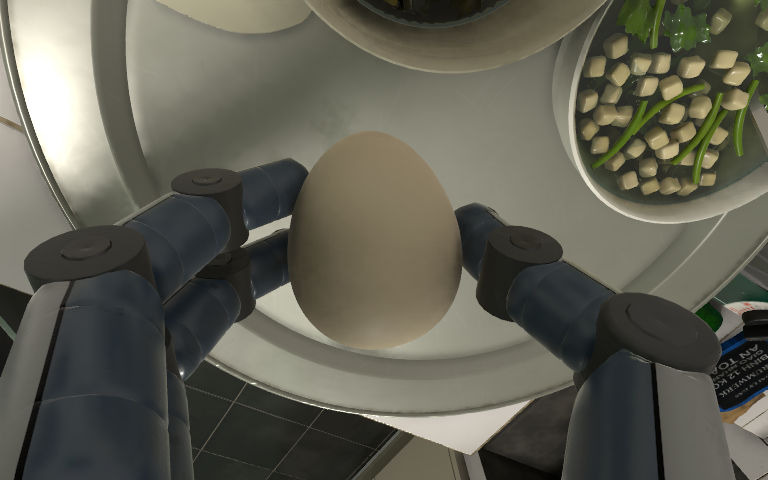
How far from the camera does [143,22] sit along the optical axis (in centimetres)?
23.9

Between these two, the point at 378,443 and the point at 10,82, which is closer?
the point at 10,82

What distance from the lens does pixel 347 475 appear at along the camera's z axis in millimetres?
1778

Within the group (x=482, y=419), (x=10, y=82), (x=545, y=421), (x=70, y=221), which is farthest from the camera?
(x=545, y=421)

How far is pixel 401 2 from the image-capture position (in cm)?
22.5

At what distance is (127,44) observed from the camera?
0.244m

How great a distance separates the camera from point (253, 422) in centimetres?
157.3

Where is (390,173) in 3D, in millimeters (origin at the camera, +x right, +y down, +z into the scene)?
(2, -16, 101)

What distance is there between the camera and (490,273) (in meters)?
0.105

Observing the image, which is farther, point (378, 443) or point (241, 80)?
point (378, 443)

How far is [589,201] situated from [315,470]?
5.858 ft

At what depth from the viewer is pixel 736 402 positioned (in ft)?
2.028

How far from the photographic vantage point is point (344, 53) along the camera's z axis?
256 mm

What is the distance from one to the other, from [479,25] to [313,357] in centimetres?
27.5

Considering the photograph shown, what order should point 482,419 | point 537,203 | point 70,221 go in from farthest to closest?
point 482,419 > point 537,203 > point 70,221

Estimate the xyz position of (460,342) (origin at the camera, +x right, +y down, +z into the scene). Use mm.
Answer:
(69, 92, 379)

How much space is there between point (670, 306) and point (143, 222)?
0.105m

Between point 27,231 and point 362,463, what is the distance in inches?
68.37

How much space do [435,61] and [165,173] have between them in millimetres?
194

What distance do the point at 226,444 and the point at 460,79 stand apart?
5.722 feet

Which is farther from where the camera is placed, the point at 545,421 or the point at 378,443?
the point at 378,443

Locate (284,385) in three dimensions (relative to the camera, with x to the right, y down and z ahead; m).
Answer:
(-0.085, 0.125, 0.361)

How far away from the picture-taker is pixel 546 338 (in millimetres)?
92
